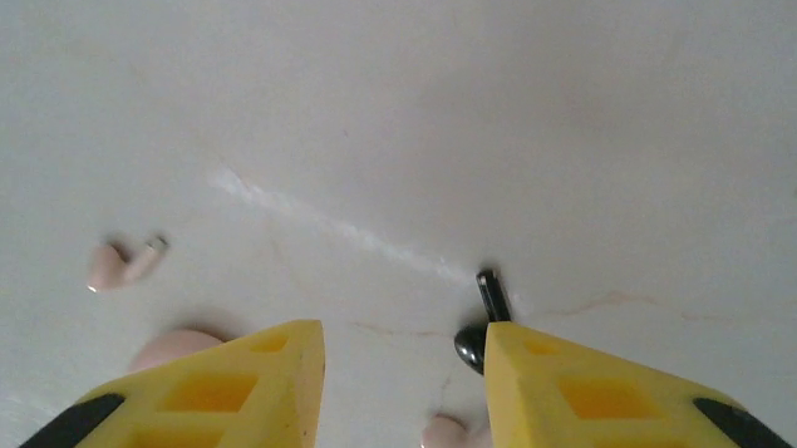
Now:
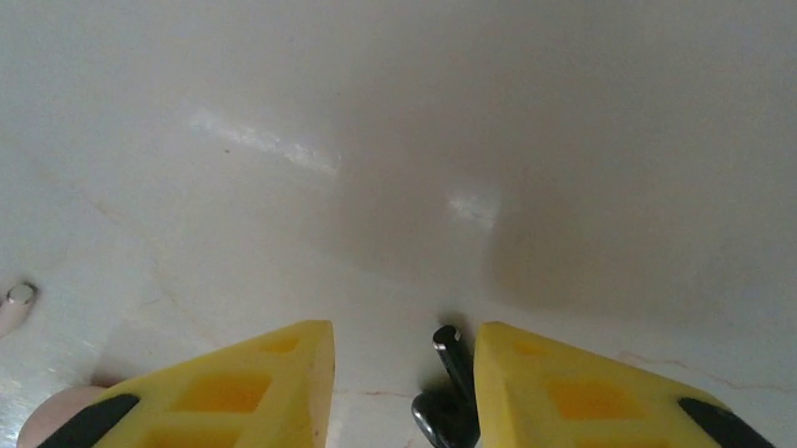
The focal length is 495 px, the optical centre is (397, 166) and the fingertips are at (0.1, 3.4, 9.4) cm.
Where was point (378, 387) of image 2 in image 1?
[426, 326]
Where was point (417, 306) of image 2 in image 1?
[462, 257]
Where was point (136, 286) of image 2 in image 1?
[248, 240]
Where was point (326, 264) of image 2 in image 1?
[400, 223]
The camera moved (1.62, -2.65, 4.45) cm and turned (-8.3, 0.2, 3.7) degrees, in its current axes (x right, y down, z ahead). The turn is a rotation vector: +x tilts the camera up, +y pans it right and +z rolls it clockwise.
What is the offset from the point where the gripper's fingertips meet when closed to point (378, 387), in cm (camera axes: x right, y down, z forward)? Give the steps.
In image 1: (426, 326)
Lens distortion: small
With the camera's turn undone = (426, 326) rotated by (8.3, -0.2, -3.7) degrees = (431, 248)
Shift in y = 248 − 387 = -139 px
Pixels from centre = 248 − 166 = 82 px
Depth = (focal length × move down − pixels from centre × move ahead) ÷ shift = (495 × (-2.65) − 82 × 4.45) ÷ (-139) = (-1311.75 − 364.9) ÷ (-139) = -1676.65 ÷ (-139) = 12.1 cm
Right of the camera = (x − centre x) × depth ÷ focal length = (378 − 397) × 12.1 ÷ 495 = -0.5 cm
Down from the camera = (y − centre y) × depth ÷ focal length = (387 − 166) × 12.1 ÷ 495 = 5.4 cm
Offset = (right, down, depth) − fingertips = (-0.5, 5.4, 12.1) − (0.1, 3.4, 9.4) = (-0.6, 2.0, 2.7) cm
Between the fingers? no
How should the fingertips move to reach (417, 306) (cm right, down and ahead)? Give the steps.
In image 1: (462, 257)
Lens distortion: small
With the camera's turn undone = (462, 257) rotated by (8.3, -0.2, -3.7) degrees = (463, 180)
Shift in y = 180 − 306 = -126 px
Pixels from centre = 180 − 166 = 14 px
Depth = (focal length × move down − pixels from centre × move ahead) ÷ shift = (495 × (-2.65) − 14 × 4.45) ÷ (-126) = (-1311.75 − 62.3) ÷ (-126) = -1374.05 ÷ (-126) = 10.9 cm
Right of the camera = (x − centre x) × depth ÷ focal length = (417 − 397) × 10.9 ÷ 495 = 0.4 cm
Down from the camera = (y − centre y) × depth ÷ focal length = (306 − 166) × 10.9 ÷ 495 = 3.1 cm
Offset = (right, down, depth) − fingertips = (0.4, 3.1, 10.9) − (0.1, 3.4, 9.4) = (0.3, -0.3, 1.5) cm
Between the fingers? maybe
